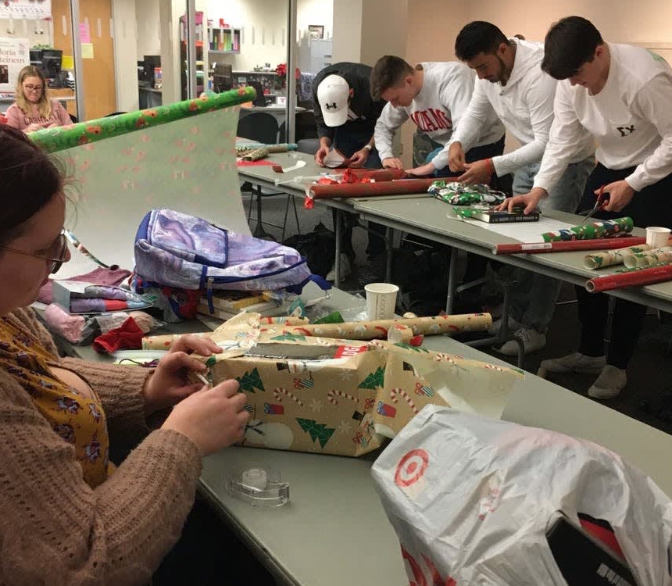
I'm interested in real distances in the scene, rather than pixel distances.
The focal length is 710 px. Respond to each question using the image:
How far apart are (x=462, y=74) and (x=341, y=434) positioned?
9.68ft

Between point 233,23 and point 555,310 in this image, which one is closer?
point 555,310

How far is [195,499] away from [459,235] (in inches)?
65.8

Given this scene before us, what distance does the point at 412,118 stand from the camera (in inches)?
157

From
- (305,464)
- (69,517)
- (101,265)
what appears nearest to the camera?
(69,517)

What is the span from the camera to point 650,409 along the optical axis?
9.36 feet

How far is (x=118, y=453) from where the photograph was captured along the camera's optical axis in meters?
1.28

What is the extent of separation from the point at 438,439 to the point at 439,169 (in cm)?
304

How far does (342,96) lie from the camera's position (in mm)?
4045

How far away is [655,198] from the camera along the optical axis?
2760 millimetres

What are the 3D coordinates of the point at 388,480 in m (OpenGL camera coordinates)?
(0.06, -0.20, -0.78)

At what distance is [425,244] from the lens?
155 inches

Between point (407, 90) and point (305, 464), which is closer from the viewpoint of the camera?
point (305, 464)

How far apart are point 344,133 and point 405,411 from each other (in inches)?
138

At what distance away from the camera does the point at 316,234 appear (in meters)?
4.37

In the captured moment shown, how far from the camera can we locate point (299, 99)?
25.5ft

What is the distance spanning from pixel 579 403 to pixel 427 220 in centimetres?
151

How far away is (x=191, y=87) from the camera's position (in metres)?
7.02

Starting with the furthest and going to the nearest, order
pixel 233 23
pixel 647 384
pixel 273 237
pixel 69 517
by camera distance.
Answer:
1. pixel 233 23
2. pixel 273 237
3. pixel 647 384
4. pixel 69 517

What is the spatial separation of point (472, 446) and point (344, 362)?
0.46 metres

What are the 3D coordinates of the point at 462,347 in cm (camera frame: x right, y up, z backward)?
(29, -12, -164)

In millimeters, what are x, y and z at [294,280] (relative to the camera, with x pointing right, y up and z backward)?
(-104, 31, -1809)

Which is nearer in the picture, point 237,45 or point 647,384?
point 647,384
